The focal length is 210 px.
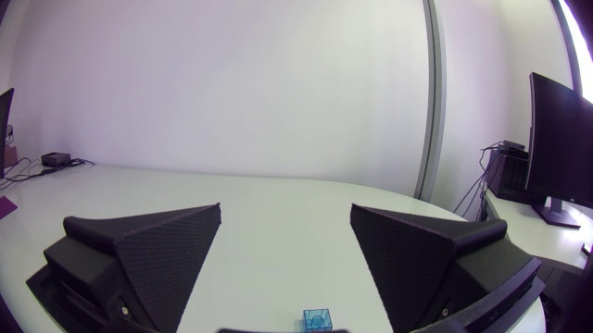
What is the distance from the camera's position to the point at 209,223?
0.095 meters

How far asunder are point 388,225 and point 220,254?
1.105ft

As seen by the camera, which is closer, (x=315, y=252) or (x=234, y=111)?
(x=315, y=252)

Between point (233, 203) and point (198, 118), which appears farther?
point (198, 118)

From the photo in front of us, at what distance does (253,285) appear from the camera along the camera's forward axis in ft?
0.883

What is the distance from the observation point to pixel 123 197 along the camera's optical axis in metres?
0.474

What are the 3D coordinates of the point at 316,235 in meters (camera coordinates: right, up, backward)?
(0.058, -0.169, -0.422)

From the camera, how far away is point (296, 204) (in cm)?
57.1

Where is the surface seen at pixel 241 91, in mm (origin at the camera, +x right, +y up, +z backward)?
(-172, 236, -731)

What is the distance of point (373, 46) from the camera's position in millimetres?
725

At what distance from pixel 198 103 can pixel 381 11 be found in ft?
2.789

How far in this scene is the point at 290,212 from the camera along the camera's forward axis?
52.3 cm

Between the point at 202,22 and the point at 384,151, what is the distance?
0.911 meters

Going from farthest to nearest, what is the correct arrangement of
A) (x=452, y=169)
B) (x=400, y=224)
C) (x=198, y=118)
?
(x=452, y=169) > (x=198, y=118) > (x=400, y=224)

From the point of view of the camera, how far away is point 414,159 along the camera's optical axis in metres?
0.850

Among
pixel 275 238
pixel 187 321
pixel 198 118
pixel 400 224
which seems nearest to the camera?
pixel 400 224

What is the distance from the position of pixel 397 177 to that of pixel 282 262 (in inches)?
29.08

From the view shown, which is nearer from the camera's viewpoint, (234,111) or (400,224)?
(400,224)

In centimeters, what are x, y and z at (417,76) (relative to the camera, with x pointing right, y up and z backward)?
(57.2, 35.4, -76.4)

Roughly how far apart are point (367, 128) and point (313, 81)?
0.281 m

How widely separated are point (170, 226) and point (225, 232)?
0.378 meters

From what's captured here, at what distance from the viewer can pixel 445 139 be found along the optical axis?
86.5 cm

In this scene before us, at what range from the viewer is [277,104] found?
29.66 inches
